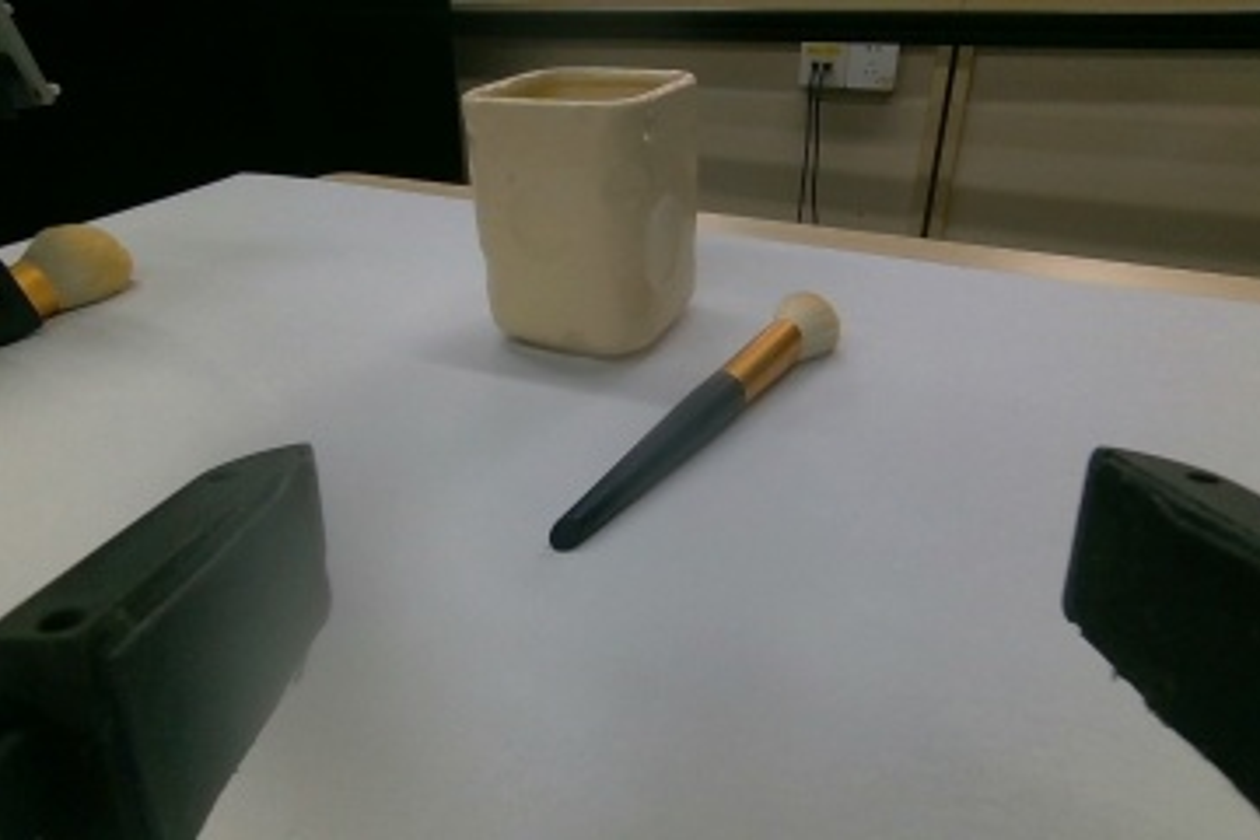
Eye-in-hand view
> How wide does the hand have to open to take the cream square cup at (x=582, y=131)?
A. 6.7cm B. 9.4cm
B
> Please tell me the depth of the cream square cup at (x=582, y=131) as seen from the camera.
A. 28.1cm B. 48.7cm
A
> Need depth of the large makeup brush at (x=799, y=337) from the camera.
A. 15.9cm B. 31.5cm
B
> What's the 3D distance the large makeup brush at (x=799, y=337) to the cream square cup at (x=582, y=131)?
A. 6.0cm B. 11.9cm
B
